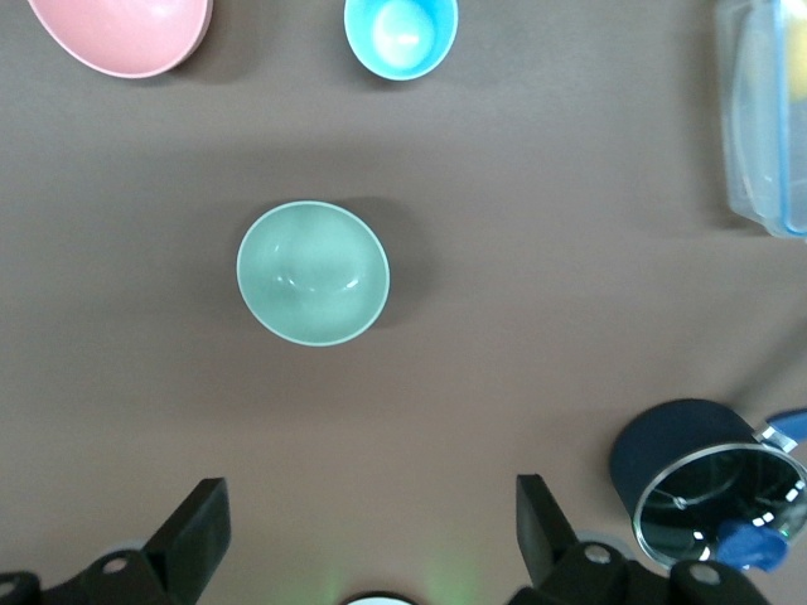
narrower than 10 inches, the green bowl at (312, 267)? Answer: Yes.
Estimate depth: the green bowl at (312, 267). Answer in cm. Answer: ~47.0 centimeters.
